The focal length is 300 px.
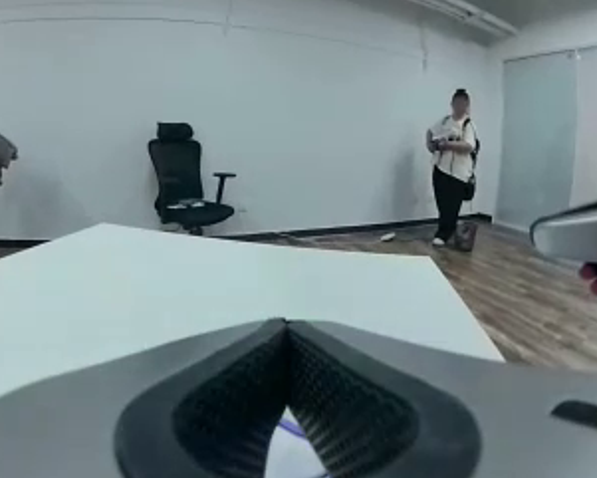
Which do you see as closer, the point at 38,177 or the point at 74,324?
the point at 74,324

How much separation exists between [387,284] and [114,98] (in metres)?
2.71

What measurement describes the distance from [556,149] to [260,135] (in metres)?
3.71

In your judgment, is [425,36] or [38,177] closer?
[38,177]

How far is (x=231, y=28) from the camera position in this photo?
7.624 feet

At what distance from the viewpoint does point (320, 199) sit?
3.25m

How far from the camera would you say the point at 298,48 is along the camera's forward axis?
2.62 m

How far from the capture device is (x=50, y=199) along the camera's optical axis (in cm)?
218.6

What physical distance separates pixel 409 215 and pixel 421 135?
3.427 ft

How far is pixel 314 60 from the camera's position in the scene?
8.917ft

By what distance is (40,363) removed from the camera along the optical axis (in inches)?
10.89

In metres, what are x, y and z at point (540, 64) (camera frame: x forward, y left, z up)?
(2.932, -3.306, 2.161)

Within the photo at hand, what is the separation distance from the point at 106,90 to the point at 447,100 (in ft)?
13.14

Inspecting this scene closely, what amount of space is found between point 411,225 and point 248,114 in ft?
8.42

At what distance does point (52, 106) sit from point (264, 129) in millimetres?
1987

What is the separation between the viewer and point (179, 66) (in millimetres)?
2274

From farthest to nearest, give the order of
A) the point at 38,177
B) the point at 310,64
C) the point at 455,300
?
the point at 310,64, the point at 38,177, the point at 455,300

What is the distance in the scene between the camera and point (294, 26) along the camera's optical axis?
8.307 ft

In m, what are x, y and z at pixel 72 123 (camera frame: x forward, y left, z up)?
(2.069, 1.974, 0.921)

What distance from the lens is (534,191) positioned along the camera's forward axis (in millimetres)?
3448

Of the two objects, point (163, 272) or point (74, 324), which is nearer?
point (74, 324)

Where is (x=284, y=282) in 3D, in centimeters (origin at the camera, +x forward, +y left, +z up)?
(56.1, 2.5, -8.2)

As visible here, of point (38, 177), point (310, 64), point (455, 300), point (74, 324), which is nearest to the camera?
point (74, 324)
